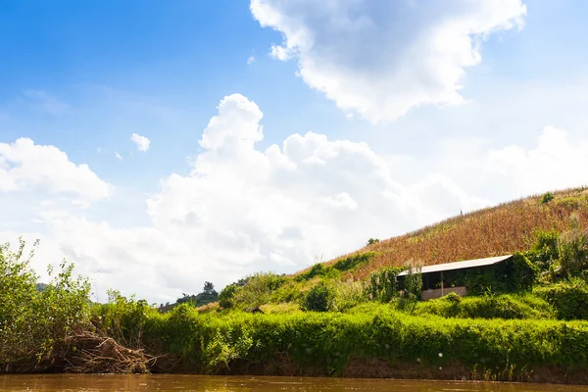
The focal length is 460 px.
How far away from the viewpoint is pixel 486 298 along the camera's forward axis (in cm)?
2470

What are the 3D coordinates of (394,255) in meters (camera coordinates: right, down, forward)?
(9.45, 5.58, 42.97)

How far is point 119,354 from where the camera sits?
21.2 metres

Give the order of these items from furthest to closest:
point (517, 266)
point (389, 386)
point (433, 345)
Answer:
point (517, 266) > point (433, 345) > point (389, 386)

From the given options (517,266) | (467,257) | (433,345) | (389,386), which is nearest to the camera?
(389,386)

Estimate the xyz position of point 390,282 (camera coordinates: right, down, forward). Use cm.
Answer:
(647, 581, 3061)

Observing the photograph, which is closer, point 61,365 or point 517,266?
point 61,365

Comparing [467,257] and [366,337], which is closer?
[366,337]

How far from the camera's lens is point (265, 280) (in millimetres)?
43344

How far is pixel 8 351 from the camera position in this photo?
1995cm

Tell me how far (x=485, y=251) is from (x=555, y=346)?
1623cm

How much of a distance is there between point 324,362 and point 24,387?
38.6 ft

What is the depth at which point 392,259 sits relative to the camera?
41.2 metres

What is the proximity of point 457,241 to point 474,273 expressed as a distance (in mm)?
12514

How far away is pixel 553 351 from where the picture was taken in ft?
60.2

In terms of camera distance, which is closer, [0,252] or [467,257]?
[0,252]

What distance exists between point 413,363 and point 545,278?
11.5 meters

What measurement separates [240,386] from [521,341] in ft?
38.1

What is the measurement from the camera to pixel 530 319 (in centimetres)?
2112

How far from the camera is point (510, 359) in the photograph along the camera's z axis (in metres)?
18.6

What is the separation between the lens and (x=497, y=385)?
16.8 metres

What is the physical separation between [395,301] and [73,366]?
1769cm

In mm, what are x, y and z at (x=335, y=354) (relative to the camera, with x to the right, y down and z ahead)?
(1856, 7053, 20359)
